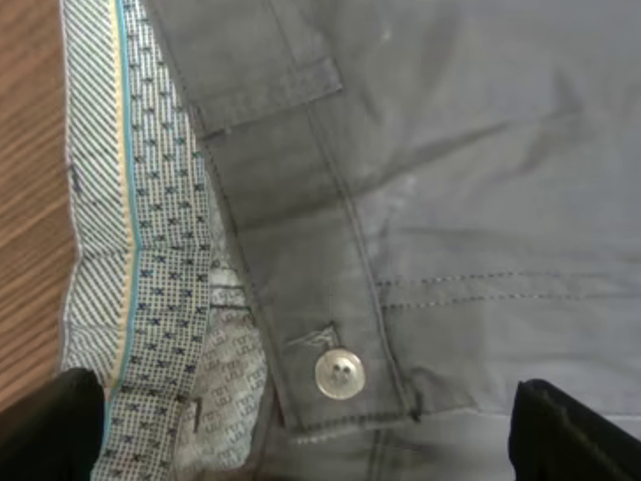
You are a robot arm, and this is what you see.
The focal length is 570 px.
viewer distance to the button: 18.5 cm
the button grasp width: 1.7 cm
